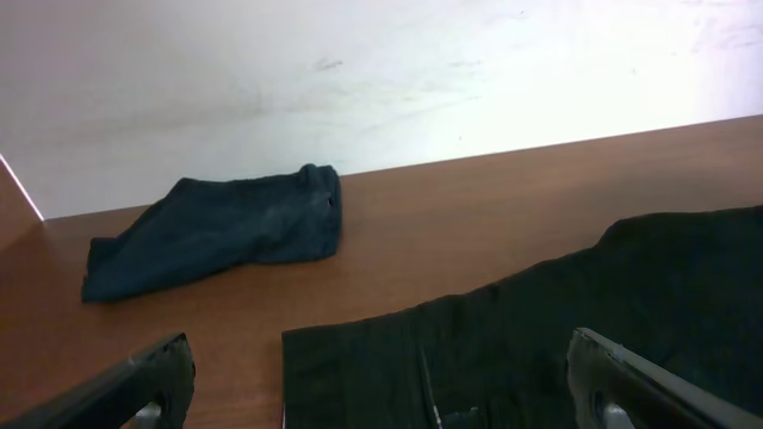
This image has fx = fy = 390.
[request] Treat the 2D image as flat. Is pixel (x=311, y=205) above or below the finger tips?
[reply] above
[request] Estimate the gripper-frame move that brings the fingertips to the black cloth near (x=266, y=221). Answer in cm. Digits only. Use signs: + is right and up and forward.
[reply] (-14.0, -13.8, 34.2)
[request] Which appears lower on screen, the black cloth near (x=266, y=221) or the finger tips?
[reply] the finger tips
